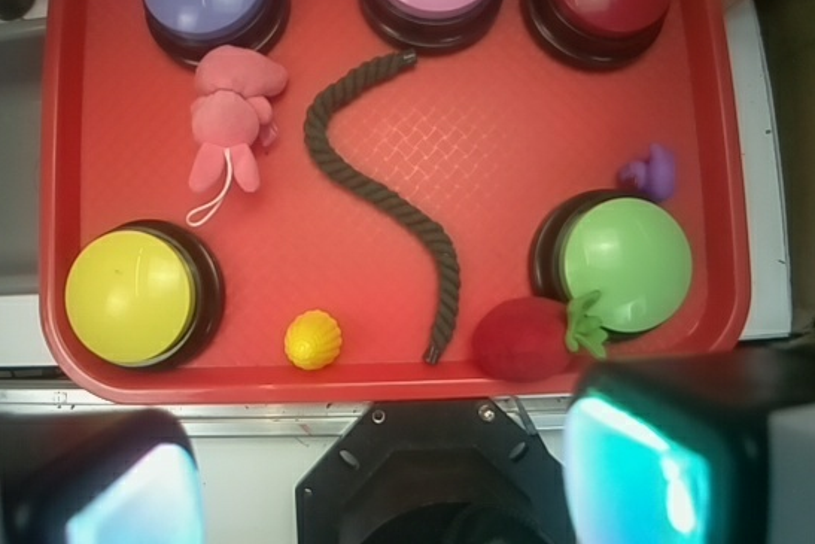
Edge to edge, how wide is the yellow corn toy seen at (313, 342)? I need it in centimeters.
Approx. 3.2 cm.
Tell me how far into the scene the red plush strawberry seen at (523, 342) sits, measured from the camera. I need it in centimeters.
Approx. 24.4 cm.
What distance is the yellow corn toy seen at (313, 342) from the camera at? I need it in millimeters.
Approx. 255 mm.
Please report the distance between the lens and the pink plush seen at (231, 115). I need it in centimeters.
Approx. 25.6 cm.
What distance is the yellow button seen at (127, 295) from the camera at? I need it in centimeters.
Approx. 25.0 cm.
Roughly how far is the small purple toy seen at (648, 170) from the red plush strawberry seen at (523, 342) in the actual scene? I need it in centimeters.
Approx. 12.2 cm.
